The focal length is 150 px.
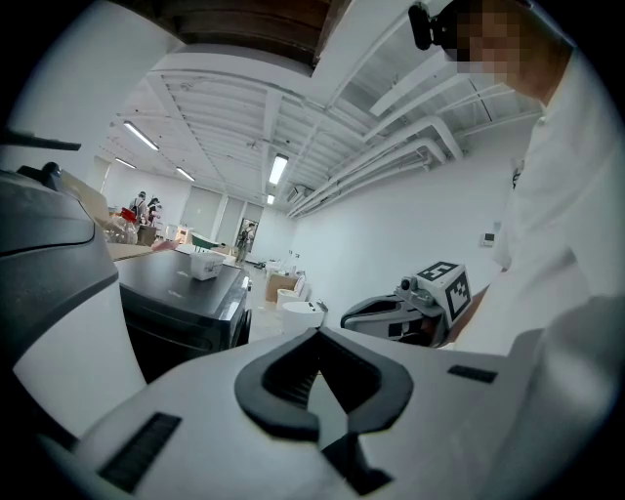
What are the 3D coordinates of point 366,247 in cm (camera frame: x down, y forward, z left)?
(-5.2, 186.4, -69.0)

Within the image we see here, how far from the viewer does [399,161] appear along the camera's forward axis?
138.3cm

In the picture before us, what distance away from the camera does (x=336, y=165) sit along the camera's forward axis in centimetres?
227.6

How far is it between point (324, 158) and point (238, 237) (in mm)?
3415

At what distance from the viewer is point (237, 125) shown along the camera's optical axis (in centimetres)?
170.4

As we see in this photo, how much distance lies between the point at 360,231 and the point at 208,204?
468.0 centimetres

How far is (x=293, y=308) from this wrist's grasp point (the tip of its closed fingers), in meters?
2.25

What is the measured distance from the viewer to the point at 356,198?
7.669ft

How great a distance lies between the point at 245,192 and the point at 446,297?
16.306 feet

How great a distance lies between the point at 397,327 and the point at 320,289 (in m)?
2.58

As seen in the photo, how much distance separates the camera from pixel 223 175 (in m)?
3.87

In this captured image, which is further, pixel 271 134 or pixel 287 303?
pixel 287 303

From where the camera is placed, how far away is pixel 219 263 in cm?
57.0

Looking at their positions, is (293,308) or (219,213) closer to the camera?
(293,308)

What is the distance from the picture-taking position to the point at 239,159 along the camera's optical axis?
9.351 ft

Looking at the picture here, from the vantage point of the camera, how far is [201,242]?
404.0 cm

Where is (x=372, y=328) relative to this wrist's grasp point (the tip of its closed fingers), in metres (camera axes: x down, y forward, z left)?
(0.046, 0.059, -0.067)

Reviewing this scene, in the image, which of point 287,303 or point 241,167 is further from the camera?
point 241,167

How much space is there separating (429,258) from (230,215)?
4.82 meters

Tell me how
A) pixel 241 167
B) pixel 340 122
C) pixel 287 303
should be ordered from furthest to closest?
pixel 241 167 → pixel 287 303 → pixel 340 122

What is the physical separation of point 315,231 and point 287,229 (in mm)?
1274

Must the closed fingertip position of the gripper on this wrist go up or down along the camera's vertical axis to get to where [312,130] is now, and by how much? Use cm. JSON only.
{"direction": "up", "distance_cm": 146.5}

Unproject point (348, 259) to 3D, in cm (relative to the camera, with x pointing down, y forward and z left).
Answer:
(11.7, 217.4, -51.2)

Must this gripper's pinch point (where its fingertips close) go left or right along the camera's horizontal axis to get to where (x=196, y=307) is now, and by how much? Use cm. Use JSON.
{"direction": "left", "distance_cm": 32.3}

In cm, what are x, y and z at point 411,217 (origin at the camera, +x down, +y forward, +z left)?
(-34.7, 130.8, -98.4)

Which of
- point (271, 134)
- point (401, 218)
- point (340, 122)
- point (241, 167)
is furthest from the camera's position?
point (241, 167)

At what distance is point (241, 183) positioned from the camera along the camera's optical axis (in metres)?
4.11
